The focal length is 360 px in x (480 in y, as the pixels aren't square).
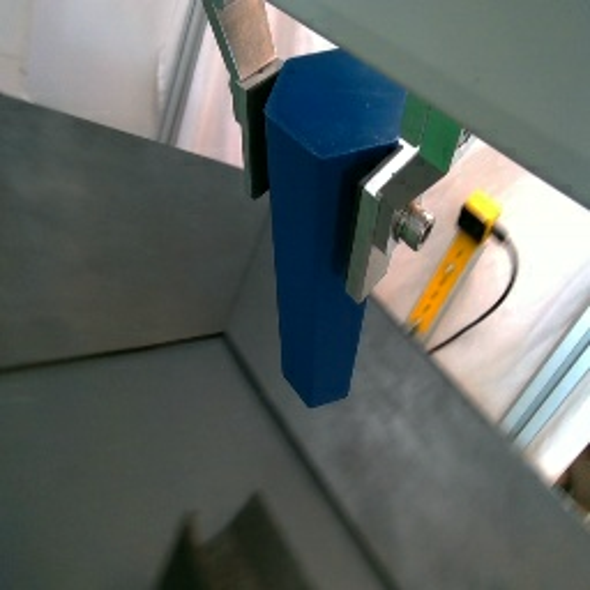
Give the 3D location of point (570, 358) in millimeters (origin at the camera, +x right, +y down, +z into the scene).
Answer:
(368, 59, 466)

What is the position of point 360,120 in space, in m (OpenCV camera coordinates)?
(0.023, -0.043, 0.116)

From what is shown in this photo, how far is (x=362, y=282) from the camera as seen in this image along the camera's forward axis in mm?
124

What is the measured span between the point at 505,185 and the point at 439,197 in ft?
0.307

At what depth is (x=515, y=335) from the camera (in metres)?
0.531

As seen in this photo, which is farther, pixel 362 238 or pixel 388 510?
pixel 388 510

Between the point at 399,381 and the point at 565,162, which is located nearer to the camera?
the point at 565,162

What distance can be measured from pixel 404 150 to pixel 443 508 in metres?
0.427

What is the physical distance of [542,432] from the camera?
1.599 ft

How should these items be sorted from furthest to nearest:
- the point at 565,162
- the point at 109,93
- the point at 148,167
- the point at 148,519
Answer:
the point at 109,93, the point at 148,167, the point at 148,519, the point at 565,162

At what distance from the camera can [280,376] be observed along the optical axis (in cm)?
52.5

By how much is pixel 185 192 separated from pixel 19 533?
0.355 m

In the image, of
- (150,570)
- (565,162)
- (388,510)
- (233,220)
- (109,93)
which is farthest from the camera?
(109,93)

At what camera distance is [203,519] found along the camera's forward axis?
0.360m

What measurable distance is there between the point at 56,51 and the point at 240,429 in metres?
0.780

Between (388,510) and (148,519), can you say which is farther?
(388,510)

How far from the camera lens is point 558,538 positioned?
412 mm

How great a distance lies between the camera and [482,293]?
55.9cm

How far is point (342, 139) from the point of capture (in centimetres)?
11.2

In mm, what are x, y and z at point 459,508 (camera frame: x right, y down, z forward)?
(208, 191, 433)

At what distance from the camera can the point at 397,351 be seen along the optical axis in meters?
0.523

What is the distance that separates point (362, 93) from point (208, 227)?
1.478ft

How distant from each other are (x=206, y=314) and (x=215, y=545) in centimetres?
26.0
